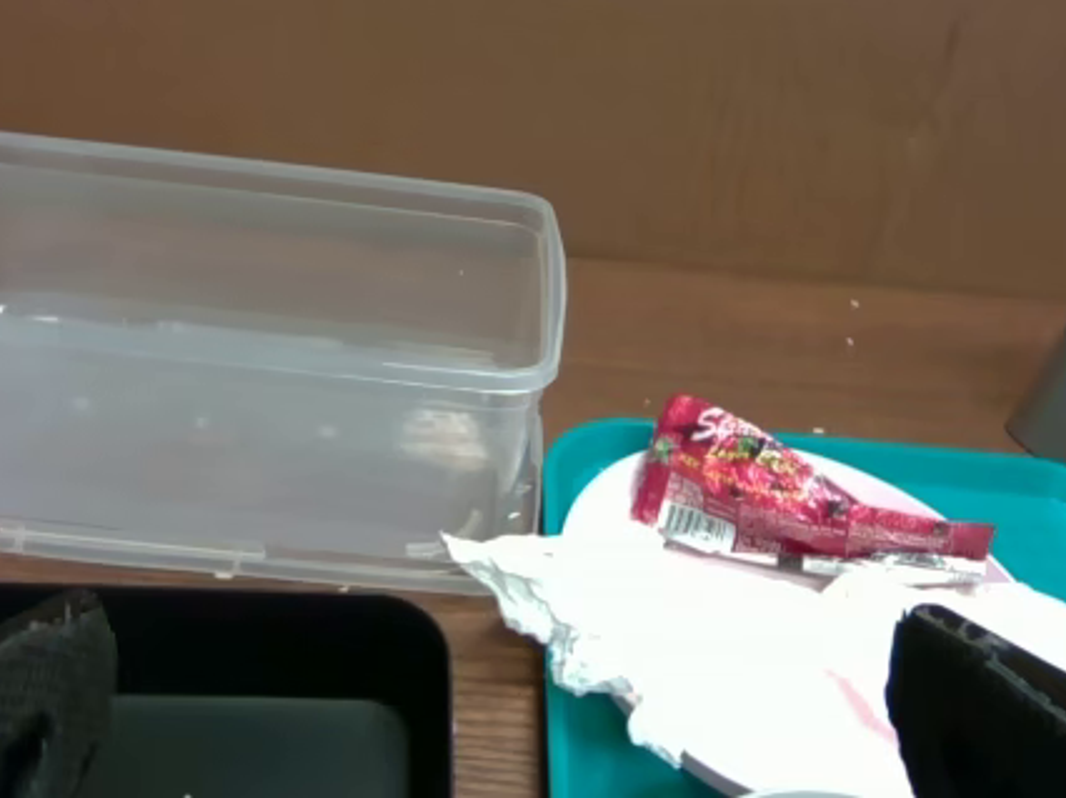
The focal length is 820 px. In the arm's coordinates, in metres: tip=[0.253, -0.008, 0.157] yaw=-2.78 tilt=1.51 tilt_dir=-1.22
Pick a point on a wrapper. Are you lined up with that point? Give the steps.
Wrapper: at (791, 499)
Going straight down, the gripper lands: below the picture
Gap right in the picture ≈ 0.131 m
Gap up in the picture ≈ 0.188 m
Picture right, in the arm's axes = (cos(yaw), sin(yaw)) = (cos(-2.78), sin(-2.78)) = (-0.935, -0.354)
Picture up, in the arm's axes = (-sin(yaw), cos(yaw)) = (0.354, -0.935)
Move = gap right · picture right + gap up · picture up = 0.131 · (-0.935, -0.354) + 0.188 · (0.354, -0.935) = (-0.056, -0.222) m
New position = tip + move = (0.253, -0.008) + (-0.056, -0.222) = (0.197, -0.230) m
Distance to move = √((-0.056)² + (-0.222)²) = 0.229 m
Lined up (within 0.02 m)? 0.229 ≥ 0.02, so no
